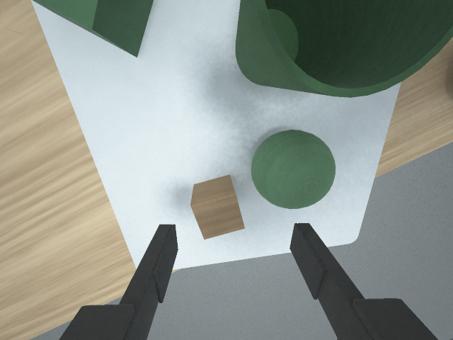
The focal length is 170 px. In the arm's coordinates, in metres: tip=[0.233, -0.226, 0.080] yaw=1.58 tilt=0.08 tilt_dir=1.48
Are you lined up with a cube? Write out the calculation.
Cube: at (216, 207)
Spot straight below the gripper: (229, 209)
Gap right in the image ≈ -0.011 m
Gap up in the image ≈ 0.003 m
Image right, in the arm's axes = (cos(yaw), sin(yaw)) = (cos(1.58), sin(1.58)) = (-0.009, 1.000)
Image up, in the arm's axes = (-sin(yaw), cos(yaw)) = (-1.000, -0.009)
Move = gap right × image right + gap up × image up = -0.011 × (-0.009, 1.000) + 0.003 × (-1.000, -0.009) = (-0.003, -0.011) m
Goal = tip + move = (0.233, -0.226) + (-0.003, -0.011) = (0.230, -0.237) m
Length of the move = √((-0.003)² + (-0.011)²) = 0.011 m
Lined up (within 0.02 m)? 0.011 < 0.02, so yes
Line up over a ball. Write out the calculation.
Ball: at (293, 169)
Spot straight below the gripper: (229, 209)
Gap right in the image ≈ 0.039 m
Gap up in the image ≈ 0.046 m
Image right, in the arm's axes = (cos(yaw), sin(yaw)) = (cos(1.58), sin(1.58)) = (-0.009, 1.000)
Image up, in the arm's axes = (-sin(yaw), cos(yaw)) = (-1.000, -0.009)
Move = gap right × image right + gap up × image up = 0.039 × (-0.009, 1.000) + 0.046 × (-1.000, -0.009) = (-0.046, 0.039) m
Goal = tip + move = (0.233, -0.226) + (-0.046, 0.039) = (0.187, -0.187) m
Length of the move = √((-0.046)² + 0.039²) = 0.060 m
Lined up before the move (within 0.02 m)? 0.060 ≥ 0.02, so no
